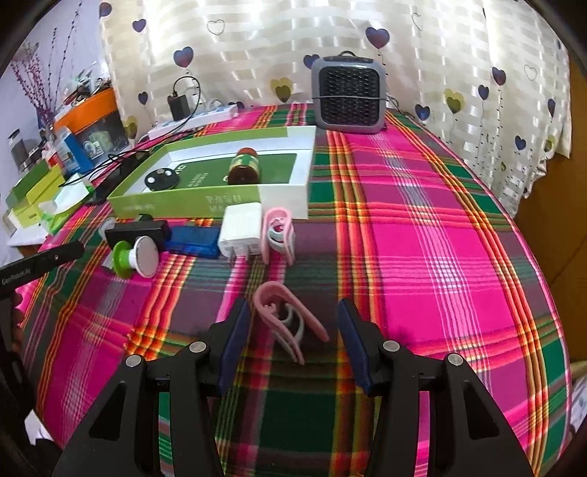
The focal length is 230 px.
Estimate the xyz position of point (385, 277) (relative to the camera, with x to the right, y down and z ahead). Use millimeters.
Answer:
(64, 21, 144)

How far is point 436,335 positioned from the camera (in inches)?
4.34

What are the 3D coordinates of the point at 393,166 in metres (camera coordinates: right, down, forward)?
(0.125, -0.098, 0.246)

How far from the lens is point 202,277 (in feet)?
0.519

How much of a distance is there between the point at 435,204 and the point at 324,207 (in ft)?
0.381

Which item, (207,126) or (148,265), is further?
(207,126)

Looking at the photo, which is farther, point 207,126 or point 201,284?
point 207,126

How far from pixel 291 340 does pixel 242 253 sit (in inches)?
3.15

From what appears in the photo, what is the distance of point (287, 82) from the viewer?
474mm

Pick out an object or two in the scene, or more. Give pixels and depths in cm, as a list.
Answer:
- white charger [240,231]: 16.1 cm
- blue block [193,240]: 16.7 cm
- brown bottle [245,169]: 20.4 cm
- grey heater [349,95]: 27.7 cm
- round black disc [161,179]: 24.5 cm

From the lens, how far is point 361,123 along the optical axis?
30.4cm

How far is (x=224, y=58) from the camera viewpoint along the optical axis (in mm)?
415

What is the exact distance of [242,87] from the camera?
0.490 metres

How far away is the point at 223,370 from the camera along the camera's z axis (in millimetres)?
69

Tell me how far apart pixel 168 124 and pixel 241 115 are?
20.3 cm

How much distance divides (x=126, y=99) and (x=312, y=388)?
748mm

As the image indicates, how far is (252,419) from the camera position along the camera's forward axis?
9.1 centimetres

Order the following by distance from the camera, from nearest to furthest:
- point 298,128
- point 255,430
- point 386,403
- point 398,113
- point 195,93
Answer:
1. point 386,403
2. point 255,430
3. point 298,128
4. point 398,113
5. point 195,93
